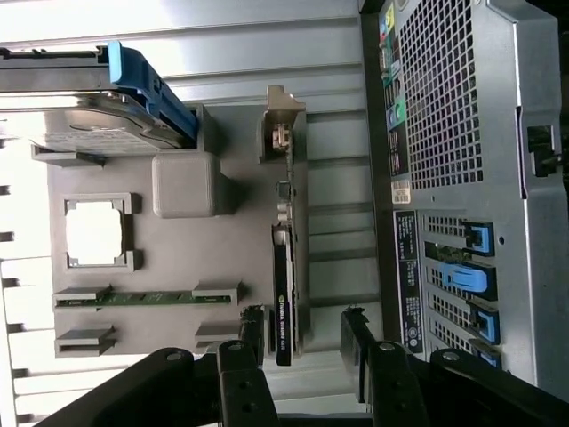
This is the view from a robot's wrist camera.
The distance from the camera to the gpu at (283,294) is 22 centimeters.
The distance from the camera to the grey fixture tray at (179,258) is 30 centimeters.
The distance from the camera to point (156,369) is 9 centimeters.
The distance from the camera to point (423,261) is 28 centimeters.
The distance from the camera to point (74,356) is 27 centimeters.
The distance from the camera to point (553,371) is 14 centimeters.
